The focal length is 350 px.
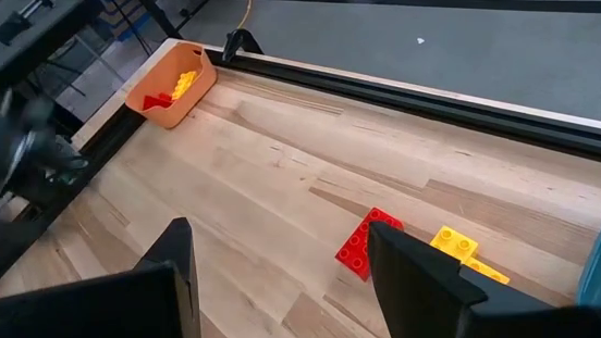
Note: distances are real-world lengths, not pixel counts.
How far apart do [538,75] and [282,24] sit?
5.167ft

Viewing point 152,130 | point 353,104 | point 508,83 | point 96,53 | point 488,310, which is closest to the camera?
point 488,310

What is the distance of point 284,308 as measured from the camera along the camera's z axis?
34.8cm

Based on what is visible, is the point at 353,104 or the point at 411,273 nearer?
the point at 411,273

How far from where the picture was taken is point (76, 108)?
9.732 feet

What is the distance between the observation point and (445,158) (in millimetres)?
372

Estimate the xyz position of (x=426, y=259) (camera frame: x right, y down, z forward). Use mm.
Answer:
(28, 20, 79)

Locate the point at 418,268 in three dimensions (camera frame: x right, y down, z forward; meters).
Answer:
(0.025, 0.022, 0.076)

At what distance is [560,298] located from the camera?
269 mm

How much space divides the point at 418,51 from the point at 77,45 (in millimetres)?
3295

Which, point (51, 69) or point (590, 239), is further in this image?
point (51, 69)

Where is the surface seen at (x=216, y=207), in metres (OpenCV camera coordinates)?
(-0.111, 0.050, 0.462)

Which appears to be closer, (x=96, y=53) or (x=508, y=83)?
(x=508, y=83)

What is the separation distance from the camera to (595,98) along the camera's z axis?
126.3 cm

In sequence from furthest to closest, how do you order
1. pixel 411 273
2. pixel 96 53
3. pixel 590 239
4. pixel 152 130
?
pixel 96 53
pixel 152 130
pixel 590 239
pixel 411 273

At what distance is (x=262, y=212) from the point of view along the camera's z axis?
1.399 ft

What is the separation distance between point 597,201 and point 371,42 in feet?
5.832

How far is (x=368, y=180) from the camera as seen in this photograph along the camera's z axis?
0.394 m

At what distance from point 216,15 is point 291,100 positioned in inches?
108.19

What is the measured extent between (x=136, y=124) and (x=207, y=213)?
1.009 feet

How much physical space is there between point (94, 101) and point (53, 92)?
2.268 feet

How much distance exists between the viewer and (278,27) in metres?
2.411

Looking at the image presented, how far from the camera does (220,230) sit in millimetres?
436
